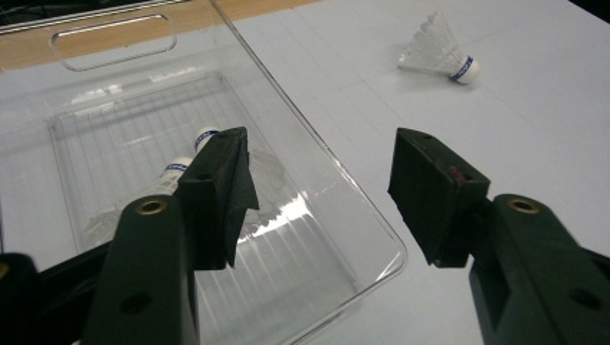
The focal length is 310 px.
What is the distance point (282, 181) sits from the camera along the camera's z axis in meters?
0.22

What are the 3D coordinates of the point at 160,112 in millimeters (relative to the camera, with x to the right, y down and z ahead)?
(-130, -54, 278)

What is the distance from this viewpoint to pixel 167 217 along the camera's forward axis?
7.1cm

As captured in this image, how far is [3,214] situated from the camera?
213 mm

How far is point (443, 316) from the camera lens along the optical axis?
0.666 feet

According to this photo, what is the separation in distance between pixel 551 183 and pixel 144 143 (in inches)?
13.94

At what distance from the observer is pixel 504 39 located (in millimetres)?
402

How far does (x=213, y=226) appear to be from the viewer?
0.08 metres

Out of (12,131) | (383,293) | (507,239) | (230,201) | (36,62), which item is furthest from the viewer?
(36,62)

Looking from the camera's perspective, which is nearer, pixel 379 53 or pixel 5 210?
pixel 5 210

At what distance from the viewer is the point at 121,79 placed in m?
0.30

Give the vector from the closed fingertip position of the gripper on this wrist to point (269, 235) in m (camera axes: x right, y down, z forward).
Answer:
(-0.030, 0.049, 0.115)

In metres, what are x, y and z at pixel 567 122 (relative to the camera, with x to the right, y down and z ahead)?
(0.272, -0.052, 0.322)

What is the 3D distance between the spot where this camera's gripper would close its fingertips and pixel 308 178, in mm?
147

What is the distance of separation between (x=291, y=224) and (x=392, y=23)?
309mm

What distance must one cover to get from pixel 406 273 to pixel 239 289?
0.11 meters

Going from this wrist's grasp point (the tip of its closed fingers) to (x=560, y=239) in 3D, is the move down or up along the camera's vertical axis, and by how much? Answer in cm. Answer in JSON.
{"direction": "down", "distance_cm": 1.8}

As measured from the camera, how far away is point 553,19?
1.447ft

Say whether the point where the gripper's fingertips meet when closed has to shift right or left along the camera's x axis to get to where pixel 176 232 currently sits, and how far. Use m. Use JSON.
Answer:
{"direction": "left", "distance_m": 0.032}

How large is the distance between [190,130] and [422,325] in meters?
0.23

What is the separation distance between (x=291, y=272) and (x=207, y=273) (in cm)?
5.5

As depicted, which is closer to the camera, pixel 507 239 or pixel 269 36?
pixel 507 239

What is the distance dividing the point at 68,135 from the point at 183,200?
245 mm

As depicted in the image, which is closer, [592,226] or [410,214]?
[410,214]

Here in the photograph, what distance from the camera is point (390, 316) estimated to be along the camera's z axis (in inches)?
7.88

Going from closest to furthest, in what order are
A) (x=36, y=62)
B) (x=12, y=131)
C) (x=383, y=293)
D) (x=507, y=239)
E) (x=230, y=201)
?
(x=507, y=239) < (x=230, y=201) < (x=383, y=293) < (x=12, y=131) < (x=36, y=62)

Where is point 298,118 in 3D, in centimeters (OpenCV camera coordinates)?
(-0.4, -3.2, 18.6)
